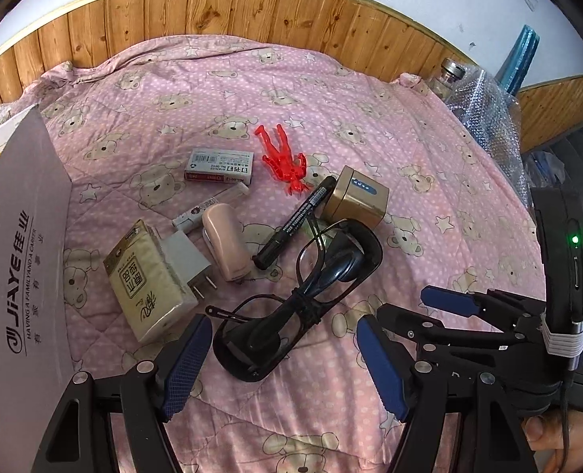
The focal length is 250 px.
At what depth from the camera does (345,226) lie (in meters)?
0.184

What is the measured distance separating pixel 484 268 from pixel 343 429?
11.88 inches

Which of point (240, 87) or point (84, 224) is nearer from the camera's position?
point (84, 224)

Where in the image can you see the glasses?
(304, 298)

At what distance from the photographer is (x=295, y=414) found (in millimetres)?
146

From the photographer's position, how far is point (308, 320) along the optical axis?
0.597 feet

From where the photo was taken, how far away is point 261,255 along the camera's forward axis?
20.1 cm

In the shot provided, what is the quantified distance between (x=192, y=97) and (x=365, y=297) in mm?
374

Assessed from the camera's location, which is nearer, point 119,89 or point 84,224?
point 84,224

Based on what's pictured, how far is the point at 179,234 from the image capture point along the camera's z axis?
0.599 ft

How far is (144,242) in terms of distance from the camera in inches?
5.84

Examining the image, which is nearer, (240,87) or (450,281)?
(450,281)

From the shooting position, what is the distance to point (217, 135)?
280mm

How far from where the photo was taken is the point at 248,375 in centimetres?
14.8

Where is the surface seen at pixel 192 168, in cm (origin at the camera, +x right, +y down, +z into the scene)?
(-9.9, -7.0, 22.6)

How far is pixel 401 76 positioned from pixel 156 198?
0.711m

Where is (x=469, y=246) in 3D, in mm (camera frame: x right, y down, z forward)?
(261, 9, 290)

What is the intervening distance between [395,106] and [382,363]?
0.546m
